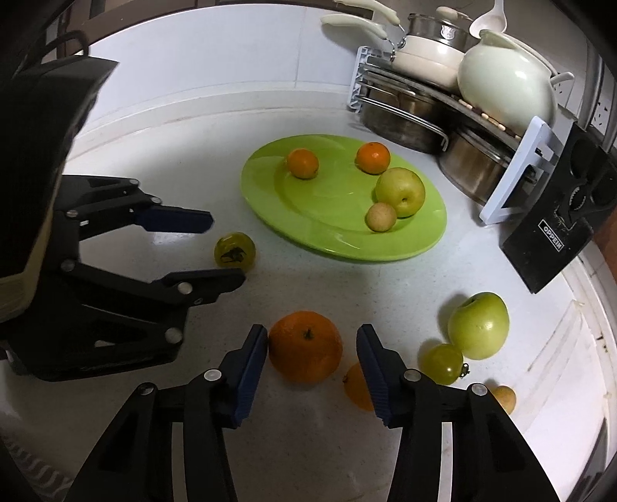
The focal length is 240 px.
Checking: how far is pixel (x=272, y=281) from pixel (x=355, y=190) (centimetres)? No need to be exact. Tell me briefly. roughly 14 centimetres
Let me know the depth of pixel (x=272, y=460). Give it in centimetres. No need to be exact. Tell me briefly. Approximately 10 centimetres.
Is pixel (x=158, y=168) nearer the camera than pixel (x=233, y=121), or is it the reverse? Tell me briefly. Pixel (x=158, y=168).
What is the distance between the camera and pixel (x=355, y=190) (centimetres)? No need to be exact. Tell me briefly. 24 centimetres or so.
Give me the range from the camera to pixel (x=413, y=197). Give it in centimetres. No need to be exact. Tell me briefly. Around 19 centimetres.
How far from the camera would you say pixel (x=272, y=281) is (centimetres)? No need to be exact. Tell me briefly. It's 17 centimetres away.
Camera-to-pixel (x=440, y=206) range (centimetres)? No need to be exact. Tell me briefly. It's about 23 centimetres away.
